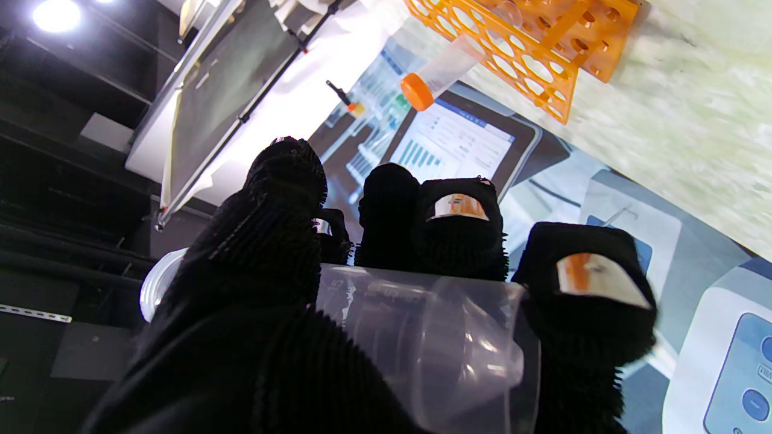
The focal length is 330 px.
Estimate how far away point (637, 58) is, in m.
0.233
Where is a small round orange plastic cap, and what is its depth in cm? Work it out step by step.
Pixel: (417, 91)
Edge pixels: (404, 77), (428, 106)
Size in the image = √((428 − 404)² + (106 − 77)²) = 38 px
Physical size ≈ 3.3 cm
Distance = focal length × physical size ÷ size in the image = 330 × 3.3 ÷ 38 = 28.7 cm
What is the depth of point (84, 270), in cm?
244.3
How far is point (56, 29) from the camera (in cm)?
299.9
